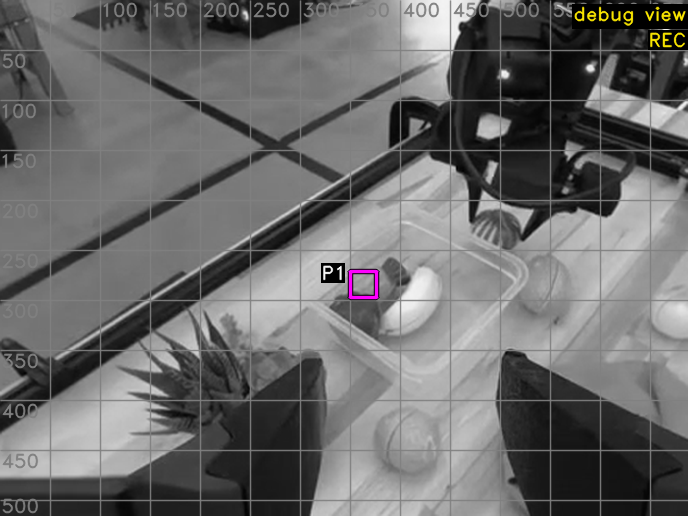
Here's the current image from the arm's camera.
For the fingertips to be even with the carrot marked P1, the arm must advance 15.1 inches.
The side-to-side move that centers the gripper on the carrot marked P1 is 0.3 inches left.
